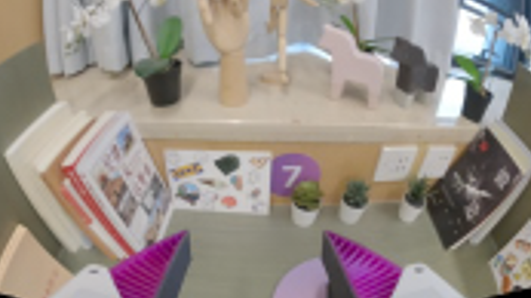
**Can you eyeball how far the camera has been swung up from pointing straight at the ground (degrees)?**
54 deg

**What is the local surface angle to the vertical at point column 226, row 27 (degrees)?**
10 deg

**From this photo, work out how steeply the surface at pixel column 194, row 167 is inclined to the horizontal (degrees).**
82 deg

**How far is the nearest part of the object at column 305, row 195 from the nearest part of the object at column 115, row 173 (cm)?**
25.8 cm

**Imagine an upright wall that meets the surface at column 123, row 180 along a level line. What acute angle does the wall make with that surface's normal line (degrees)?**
77 deg

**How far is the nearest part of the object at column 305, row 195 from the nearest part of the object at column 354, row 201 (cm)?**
4.3 cm

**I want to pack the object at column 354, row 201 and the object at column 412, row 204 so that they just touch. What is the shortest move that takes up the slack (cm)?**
9.4 cm

